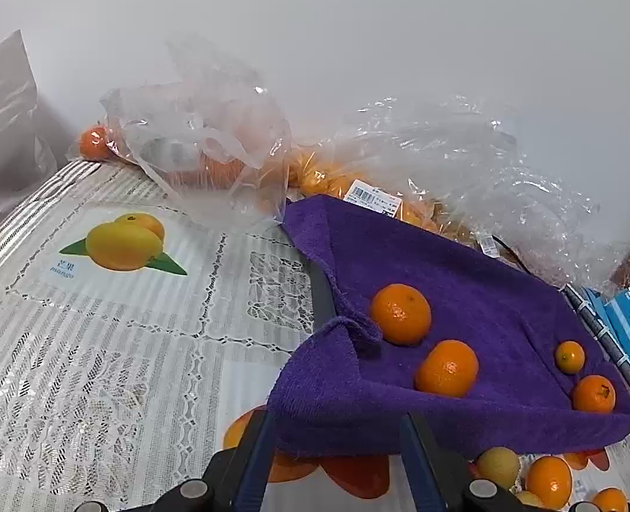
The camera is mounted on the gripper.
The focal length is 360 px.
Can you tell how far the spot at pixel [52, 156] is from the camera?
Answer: The depth is 14.6 inches.
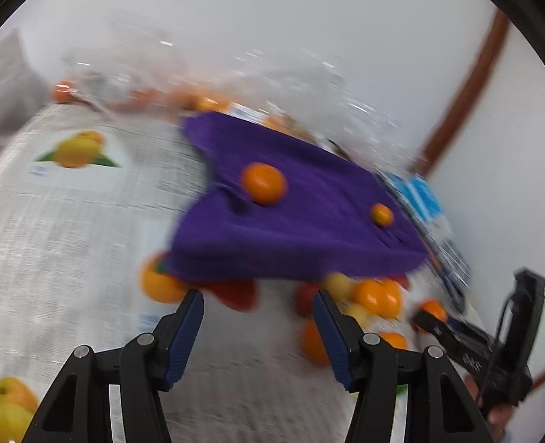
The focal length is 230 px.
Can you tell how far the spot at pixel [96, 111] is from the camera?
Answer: The depth is 8.3 inches.
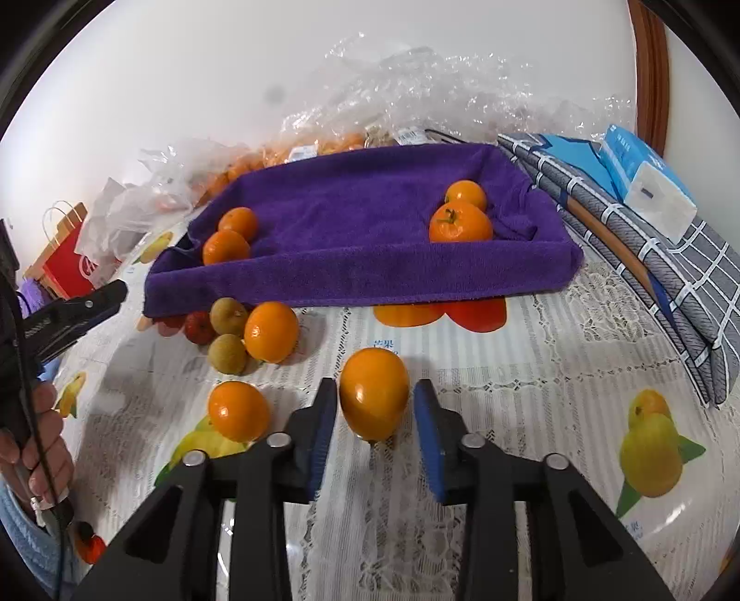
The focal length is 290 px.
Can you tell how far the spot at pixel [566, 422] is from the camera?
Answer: The depth is 4.3 inches.
